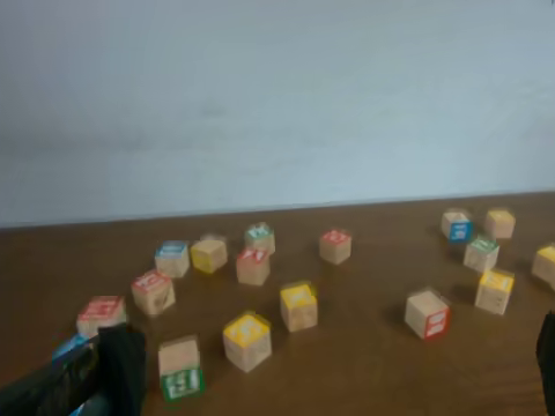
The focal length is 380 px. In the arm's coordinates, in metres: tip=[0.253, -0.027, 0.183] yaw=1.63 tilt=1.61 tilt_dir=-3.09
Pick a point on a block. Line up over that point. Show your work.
Block: pixel (249, 329)
Spot straight below the gripper: below the picture
Error right in the picture ~ -0.068 m
Error up in the picture ~ 0.188 m
Picture right, in the arm's axes = (cos(yaw), sin(yaw)) = (cos(1.63), sin(1.63)) = (-0.059, 0.998)
Picture up, in the arm's axes = (-sin(yaw), cos(yaw)) = (-0.998, -0.059)
Move = error right * picture right + error up * picture up = -0.068 * (-0.059, 0.998) + 0.188 * (-0.998, -0.059) = (-0.184, -0.079) m
Goal = tip + move = (0.253, -0.027) + (-0.184, -0.079) = (0.069, -0.106) m
Length of the move = sqrt((-0.184)**2 + (-0.079)**2) = 0.200 m
Already lined up (within 0.02 m)? 0.200 >= 0.02, so no
